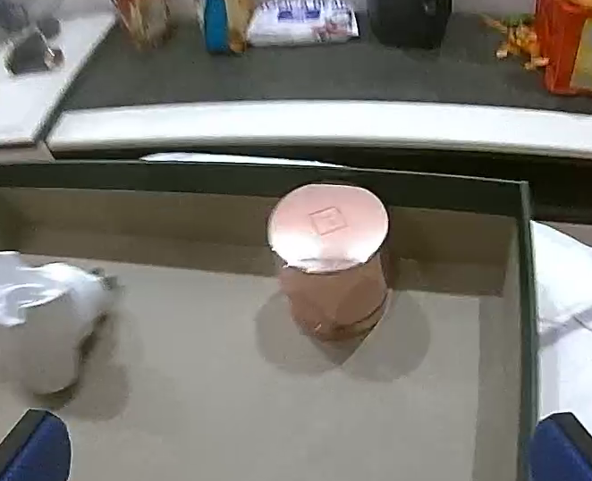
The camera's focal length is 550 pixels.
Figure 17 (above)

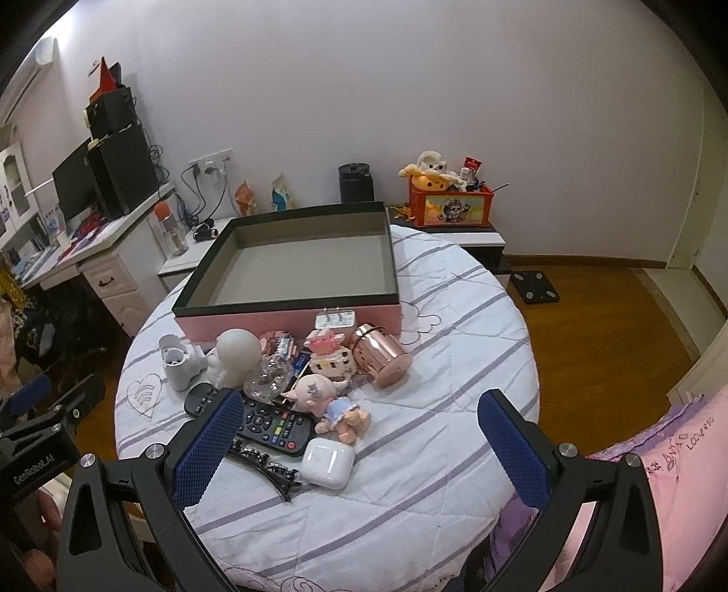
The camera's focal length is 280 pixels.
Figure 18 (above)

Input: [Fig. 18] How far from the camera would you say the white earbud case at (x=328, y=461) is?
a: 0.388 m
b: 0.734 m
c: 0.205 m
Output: c
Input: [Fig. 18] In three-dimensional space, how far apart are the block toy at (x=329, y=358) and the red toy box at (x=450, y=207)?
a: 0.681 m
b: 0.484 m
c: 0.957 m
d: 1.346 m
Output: c
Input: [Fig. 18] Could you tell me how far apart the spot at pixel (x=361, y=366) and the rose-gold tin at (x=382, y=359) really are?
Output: 0.031 m
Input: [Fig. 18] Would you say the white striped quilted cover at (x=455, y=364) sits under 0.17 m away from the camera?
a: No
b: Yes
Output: a
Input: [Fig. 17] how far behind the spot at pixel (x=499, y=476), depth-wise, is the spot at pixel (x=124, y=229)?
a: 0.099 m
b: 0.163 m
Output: a
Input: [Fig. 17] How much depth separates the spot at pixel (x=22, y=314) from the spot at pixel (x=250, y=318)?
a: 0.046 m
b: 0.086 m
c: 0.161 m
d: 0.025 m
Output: a
